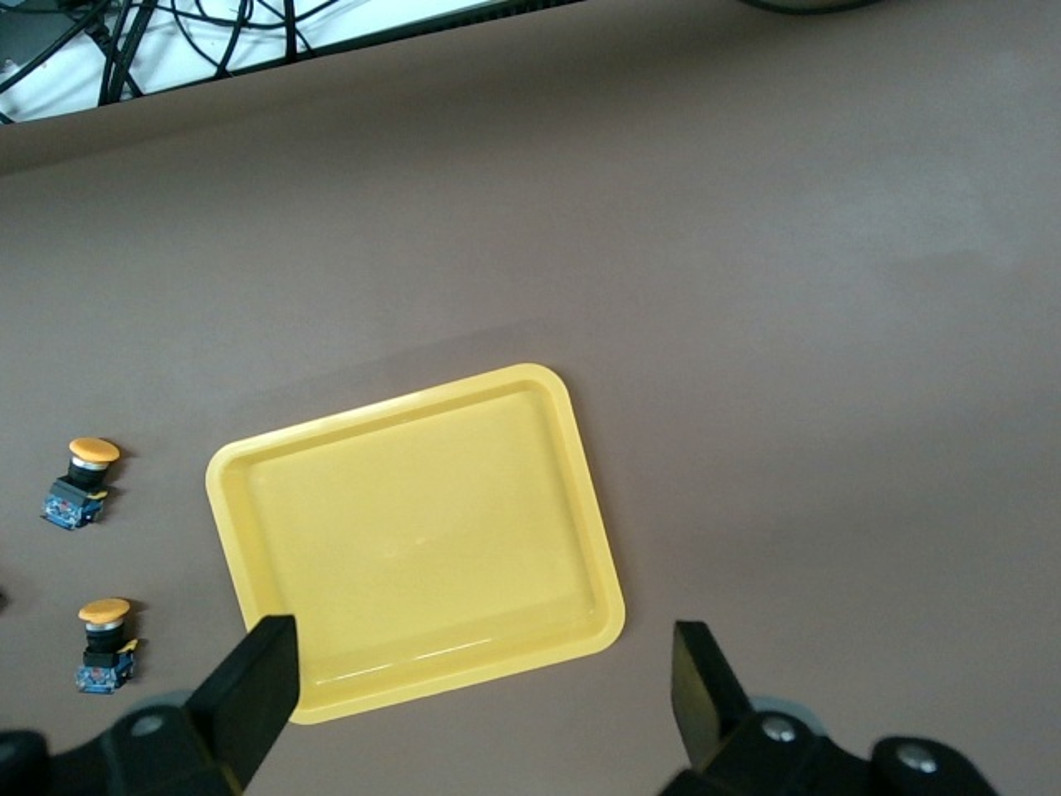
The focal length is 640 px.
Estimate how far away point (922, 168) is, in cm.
57.5
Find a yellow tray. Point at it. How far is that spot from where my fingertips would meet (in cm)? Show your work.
Where the fingertips would meet: at (492, 634), depth ≈ 16.4 cm
Yellow tray: at (587, 498), depth ≈ 56.5 cm
Ahead = object depth − fingertip depth = 56.5 − 16.4 = 40.1 cm
Right of the fingertips ≈ 5.7 cm
Down from the fingertips ≈ 2.6 cm
Total distance = √(ahead² + right² + down²) = √(40.1² + 5.7² + 2.6²) = 40.6 cm
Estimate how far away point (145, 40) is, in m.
0.592
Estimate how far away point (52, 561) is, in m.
0.606
